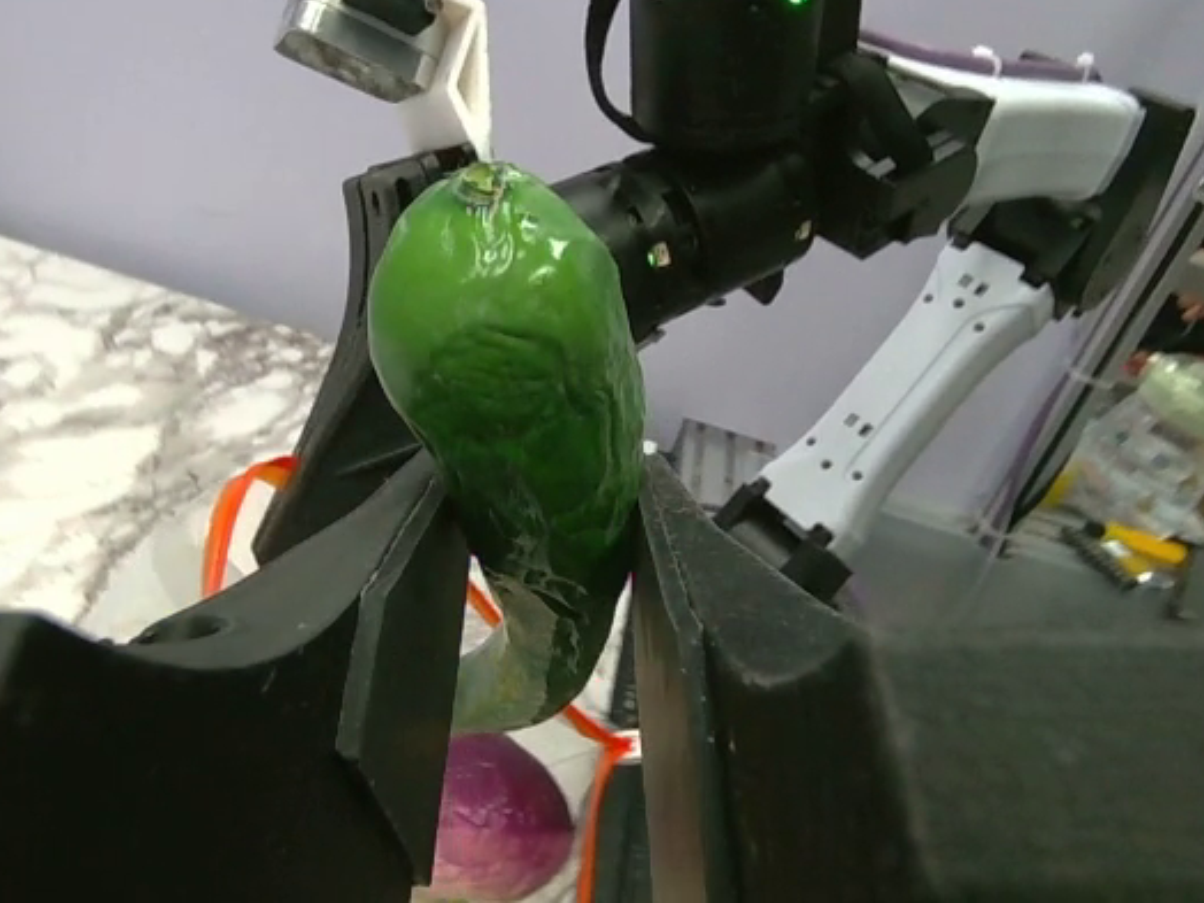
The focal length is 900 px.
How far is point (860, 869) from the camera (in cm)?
3.7
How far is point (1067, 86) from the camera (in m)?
0.434
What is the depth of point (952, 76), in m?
0.369
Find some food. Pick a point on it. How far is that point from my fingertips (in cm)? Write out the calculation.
Where the fingertips would meet: at (544, 476), depth ~ 14.9 cm
Food: at (497, 315), depth ~ 10.4 cm
Ahead = object depth - fingertip depth = 10.4 - 14.9 = -4.5 cm
Right of the fingertips ~ -0.3 cm
Down from the fingertips ~ -2.4 cm
Total distance = sqrt(ahead**2 + right**2 + down**2) = sqrt((-4.5)**2 + (-0.3)**2 + (-2.4)**2) = 5.1 cm
